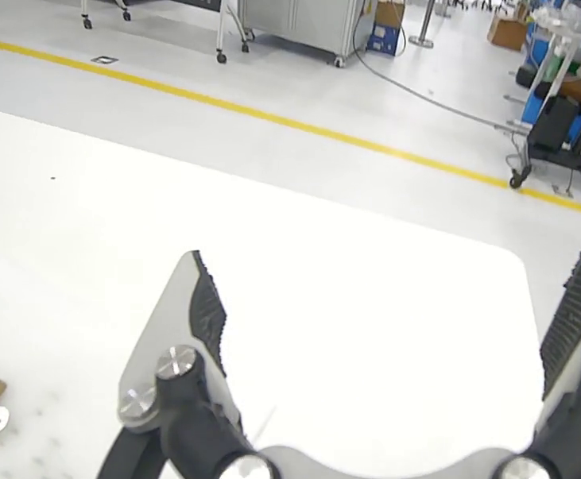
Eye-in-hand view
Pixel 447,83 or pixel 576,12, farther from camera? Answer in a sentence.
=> Of pixel 447,83 and pixel 576,12, the one sitting further away is pixel 447,83.
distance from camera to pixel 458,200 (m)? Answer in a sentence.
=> Pixel 458,200 has a depth from the camera of 1.82m.
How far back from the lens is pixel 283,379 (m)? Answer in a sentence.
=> Pixel 283,379 lies at roughly 0.33m from the camera.
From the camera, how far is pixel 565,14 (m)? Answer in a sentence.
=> The camera is separated from pixel 565,14 by 2.23m.
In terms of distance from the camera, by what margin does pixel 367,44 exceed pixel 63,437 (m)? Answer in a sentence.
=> The distance from the camera to pixel 367,44 minus the distance to pixel 63,437 comes out to 3.39m.
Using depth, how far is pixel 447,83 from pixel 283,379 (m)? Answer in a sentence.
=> From pixel 447,83 to pixel 283,379 it is 3.58m.
